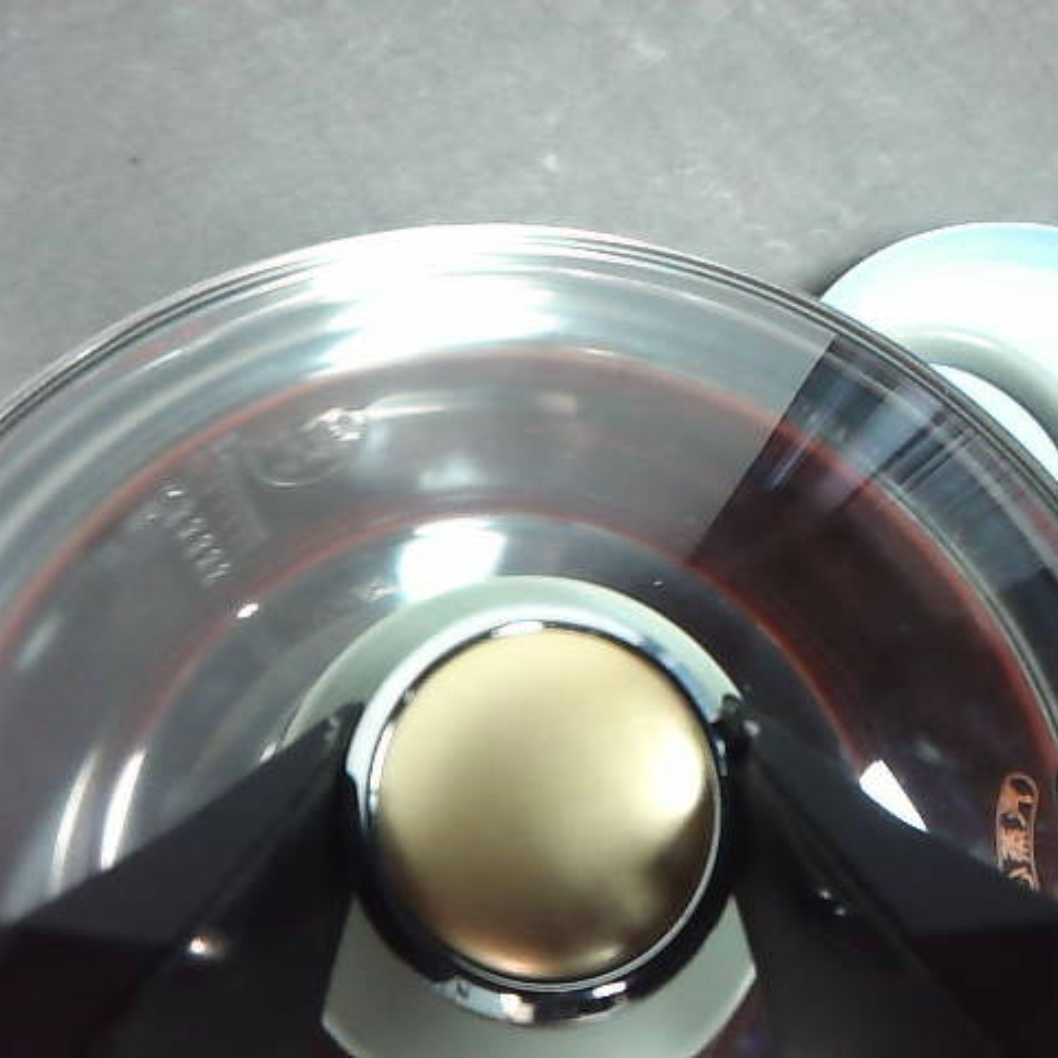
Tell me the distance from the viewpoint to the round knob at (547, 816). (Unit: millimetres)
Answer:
around 109 millimetres
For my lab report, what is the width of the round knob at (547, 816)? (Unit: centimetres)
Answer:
around 3.7 centimetres
